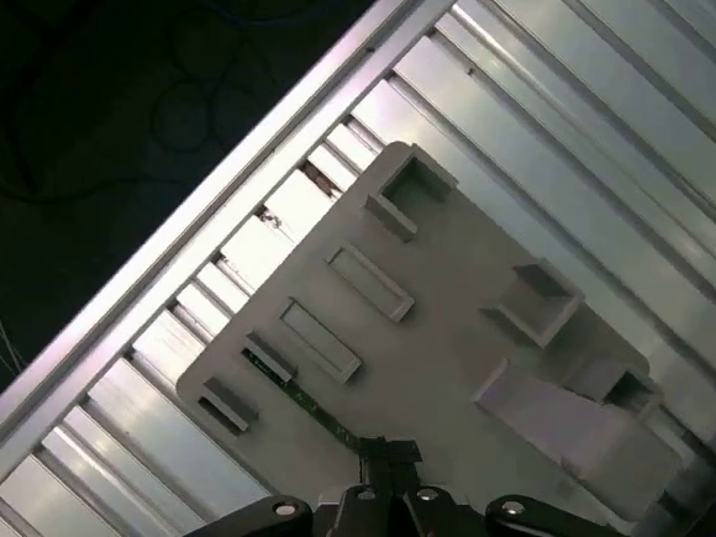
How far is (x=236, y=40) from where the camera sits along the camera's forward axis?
113.3 cm

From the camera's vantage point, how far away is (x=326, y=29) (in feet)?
3.756

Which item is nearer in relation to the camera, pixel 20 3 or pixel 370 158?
pixel 370 158

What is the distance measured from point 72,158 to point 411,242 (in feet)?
3.564

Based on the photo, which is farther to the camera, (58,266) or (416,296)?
(58,266)

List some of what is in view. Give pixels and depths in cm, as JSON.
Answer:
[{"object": "grey tray", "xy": [451, 368], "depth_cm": 29.8}]

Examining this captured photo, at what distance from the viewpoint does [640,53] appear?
31.8 cm

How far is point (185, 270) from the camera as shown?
0.994 ft

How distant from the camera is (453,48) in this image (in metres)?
0.317

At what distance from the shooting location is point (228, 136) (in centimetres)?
112.3

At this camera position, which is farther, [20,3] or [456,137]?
[20,3]

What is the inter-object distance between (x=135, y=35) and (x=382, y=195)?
3.696 feet

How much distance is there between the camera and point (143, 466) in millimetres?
298

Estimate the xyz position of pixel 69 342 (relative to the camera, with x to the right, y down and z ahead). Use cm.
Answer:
(-17.7, 4.6, 29.7)

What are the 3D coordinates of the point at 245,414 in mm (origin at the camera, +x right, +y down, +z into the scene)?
(-65, 84, 280)

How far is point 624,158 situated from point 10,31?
1339mm

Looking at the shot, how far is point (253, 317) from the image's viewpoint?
0.294 metres

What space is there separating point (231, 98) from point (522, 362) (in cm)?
102.0
